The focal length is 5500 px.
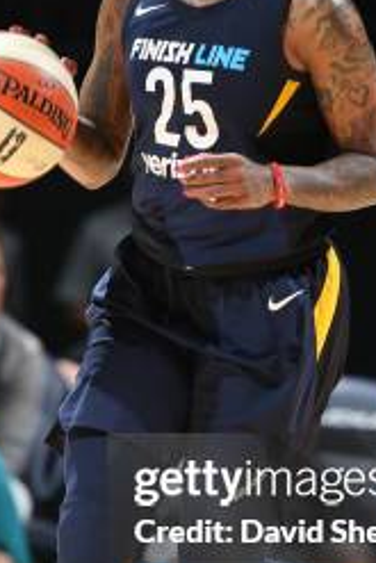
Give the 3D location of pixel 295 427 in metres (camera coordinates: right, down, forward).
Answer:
(0.20, 0.27, 10.02)

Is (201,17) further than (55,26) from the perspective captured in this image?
No

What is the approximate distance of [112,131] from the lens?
1050 centimetres

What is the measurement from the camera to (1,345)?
18.0 meters

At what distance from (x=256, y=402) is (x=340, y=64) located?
2.04 ft

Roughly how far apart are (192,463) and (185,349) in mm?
206

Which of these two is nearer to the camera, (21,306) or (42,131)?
(42,131)

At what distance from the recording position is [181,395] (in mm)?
9891

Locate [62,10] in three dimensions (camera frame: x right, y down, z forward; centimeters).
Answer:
(-54, -117, 2377)

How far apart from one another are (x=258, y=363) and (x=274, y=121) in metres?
0.45

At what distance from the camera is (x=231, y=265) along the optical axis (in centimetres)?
985

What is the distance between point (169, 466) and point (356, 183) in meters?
0.61

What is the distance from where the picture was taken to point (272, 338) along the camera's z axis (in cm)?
991

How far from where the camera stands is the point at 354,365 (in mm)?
23560

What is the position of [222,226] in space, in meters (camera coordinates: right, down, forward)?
(0.06, -0.10, 9.84)

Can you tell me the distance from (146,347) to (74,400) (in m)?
0.17

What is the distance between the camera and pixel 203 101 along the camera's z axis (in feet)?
32.3

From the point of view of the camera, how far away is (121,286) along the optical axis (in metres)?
9.99

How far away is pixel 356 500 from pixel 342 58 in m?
1.71

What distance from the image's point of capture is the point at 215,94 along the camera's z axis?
9.83 metres

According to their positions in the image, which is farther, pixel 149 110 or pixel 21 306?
pixel 21 306
